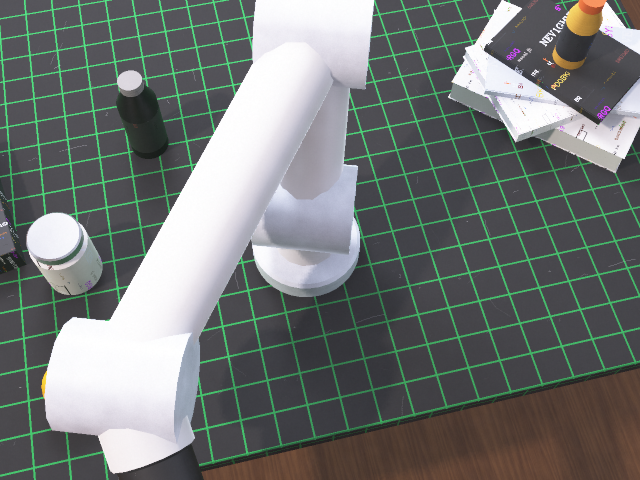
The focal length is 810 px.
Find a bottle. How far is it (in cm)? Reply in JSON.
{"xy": [141, 116], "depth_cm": 100.7}
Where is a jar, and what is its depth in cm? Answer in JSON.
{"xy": [64, 253], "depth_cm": 91.7}
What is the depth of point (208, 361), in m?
0.966
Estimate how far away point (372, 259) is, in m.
1.027
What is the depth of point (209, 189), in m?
0.734
